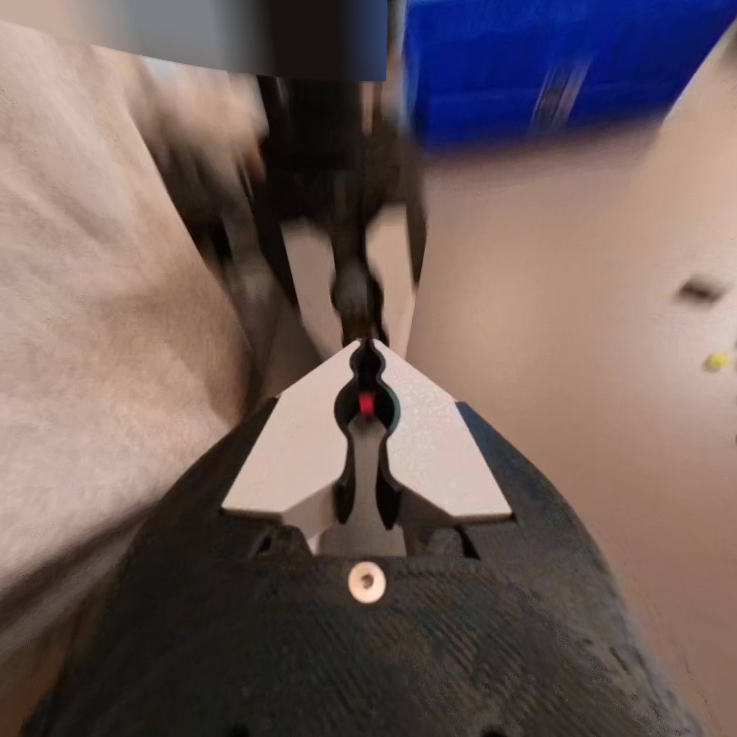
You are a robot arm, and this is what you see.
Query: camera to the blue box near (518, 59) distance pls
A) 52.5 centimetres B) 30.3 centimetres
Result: B) 30.3 centimetres
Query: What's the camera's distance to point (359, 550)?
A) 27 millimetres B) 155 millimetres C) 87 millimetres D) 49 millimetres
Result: B) 155 millimetres
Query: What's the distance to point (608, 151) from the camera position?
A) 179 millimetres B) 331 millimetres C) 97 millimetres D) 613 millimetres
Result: B) 331 millimetres
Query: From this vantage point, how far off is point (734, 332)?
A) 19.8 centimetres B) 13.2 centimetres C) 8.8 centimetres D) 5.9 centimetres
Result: A) 19.8 centimetres
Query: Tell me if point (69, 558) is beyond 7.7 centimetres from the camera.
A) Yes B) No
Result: A) Yes
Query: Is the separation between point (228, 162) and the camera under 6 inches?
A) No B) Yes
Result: A) No
